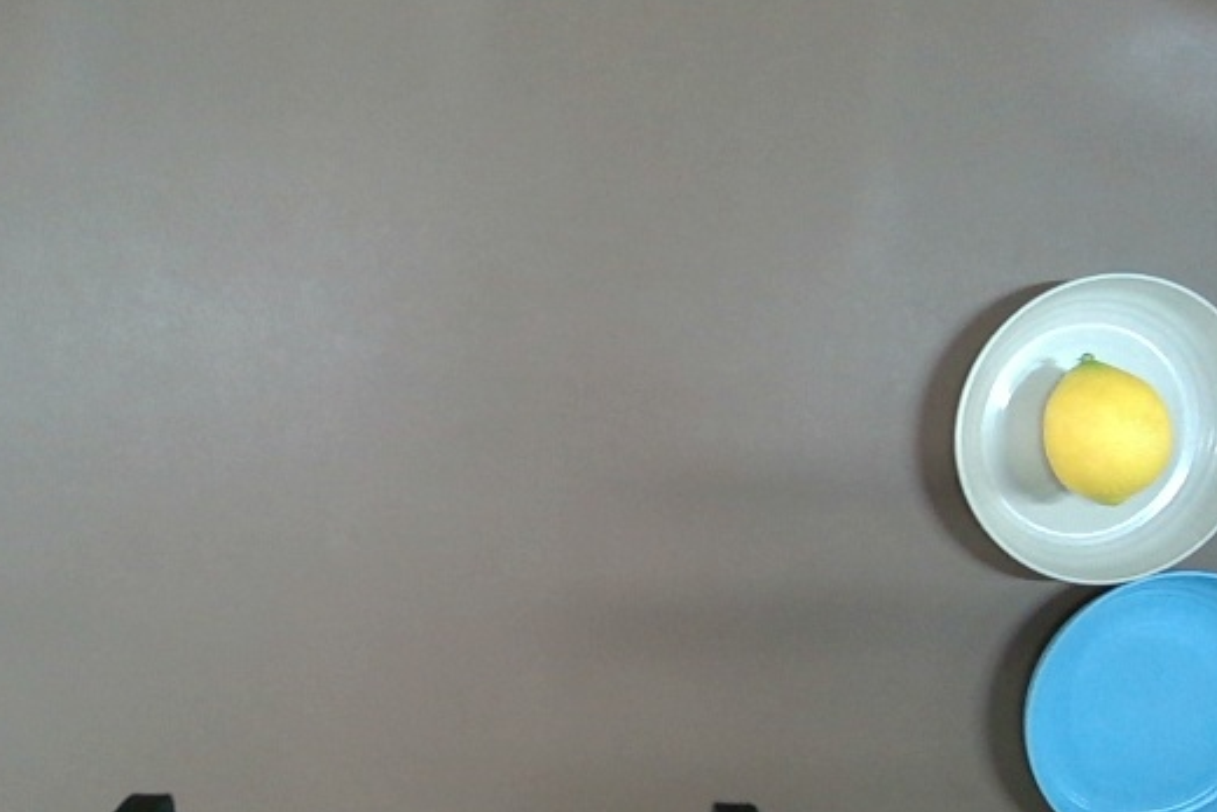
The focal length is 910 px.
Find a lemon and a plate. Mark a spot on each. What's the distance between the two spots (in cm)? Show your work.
Lemon: at (1110, 436), depth: about 53.7 cm
Plate: at (1140, 324), depth: about 57.6 cm
Gap across the image: about 8.8 cm
Depth gap = 57.6 - 53.7 = 3.9 cm
Distance = sqrt(gap across the image^2 + depth gap^2) = sqrt(8.8^2 + 3.9^2) = 9.6 cm
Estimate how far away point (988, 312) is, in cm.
58.6
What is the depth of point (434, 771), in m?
0.610
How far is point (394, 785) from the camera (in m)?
0.611
